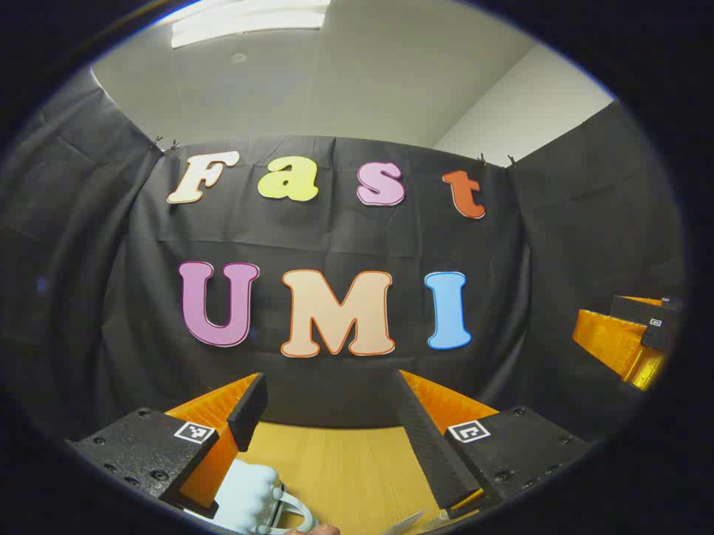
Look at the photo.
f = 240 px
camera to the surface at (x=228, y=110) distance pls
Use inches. 65.8 inches
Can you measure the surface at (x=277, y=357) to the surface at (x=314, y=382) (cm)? 14.3 centimetres
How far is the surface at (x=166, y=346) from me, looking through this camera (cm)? 58.1 centimetres
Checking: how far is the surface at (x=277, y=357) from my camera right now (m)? 0.625 metres
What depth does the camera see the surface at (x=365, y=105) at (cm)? 184.6 centimetres
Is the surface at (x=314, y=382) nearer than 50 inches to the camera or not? Yes
